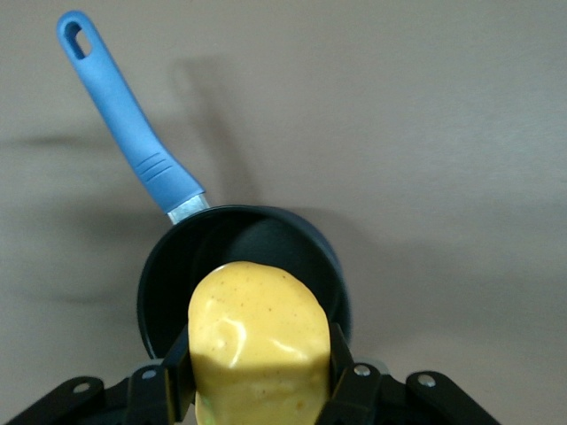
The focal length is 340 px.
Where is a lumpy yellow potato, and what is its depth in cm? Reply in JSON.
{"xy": [260, 344], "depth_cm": 12.5}
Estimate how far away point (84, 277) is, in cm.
38.1
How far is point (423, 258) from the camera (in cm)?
31.8
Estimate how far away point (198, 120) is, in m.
0.343
